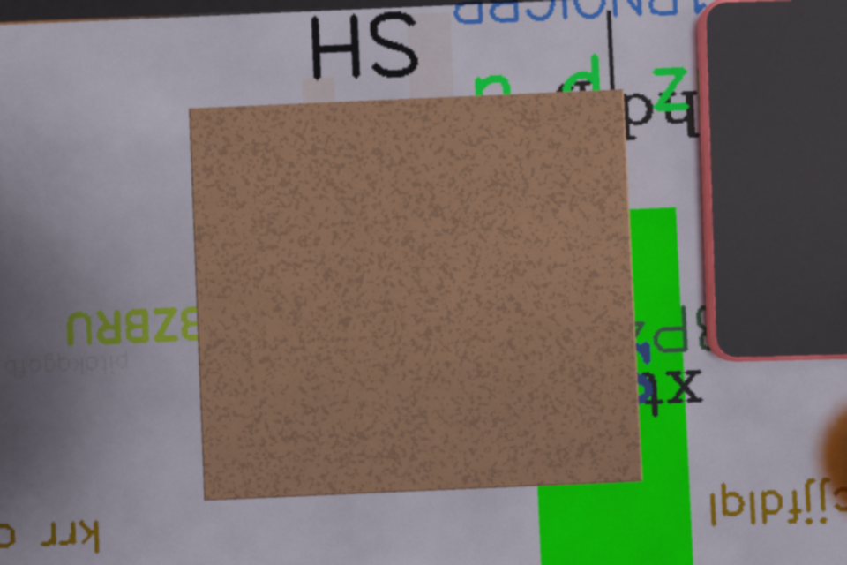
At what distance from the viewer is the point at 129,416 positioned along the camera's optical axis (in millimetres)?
423

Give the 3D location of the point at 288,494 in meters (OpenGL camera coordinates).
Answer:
(-0.051, -0.080, -0.371)

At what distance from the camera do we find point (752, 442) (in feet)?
1.385

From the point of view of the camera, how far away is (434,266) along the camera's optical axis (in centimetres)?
37.3

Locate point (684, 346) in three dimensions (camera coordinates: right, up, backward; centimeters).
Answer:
(11.2, -2.7, -42.3)

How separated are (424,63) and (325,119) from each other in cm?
7.2

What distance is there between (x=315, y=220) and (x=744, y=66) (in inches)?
7.64

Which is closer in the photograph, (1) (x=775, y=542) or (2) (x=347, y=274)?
(2) (x=347, y=274)

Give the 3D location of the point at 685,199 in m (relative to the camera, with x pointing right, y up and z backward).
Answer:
(0.112, 0.036, -0.424)

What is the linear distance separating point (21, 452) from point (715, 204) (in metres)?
0.313

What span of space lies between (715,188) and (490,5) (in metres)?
0.124

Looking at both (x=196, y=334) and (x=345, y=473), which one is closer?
(x=345, y=473)

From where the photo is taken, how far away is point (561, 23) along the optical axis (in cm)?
42.6

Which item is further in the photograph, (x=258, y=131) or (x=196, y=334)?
(x=196, y=334)

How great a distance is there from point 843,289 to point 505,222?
0.504 ft

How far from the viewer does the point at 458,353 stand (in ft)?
1.222

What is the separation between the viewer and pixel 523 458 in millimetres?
372

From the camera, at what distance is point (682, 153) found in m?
0.425

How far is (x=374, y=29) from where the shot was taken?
42.6 centimetres

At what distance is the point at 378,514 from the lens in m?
0.422

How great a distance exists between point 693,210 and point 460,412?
0.459ft
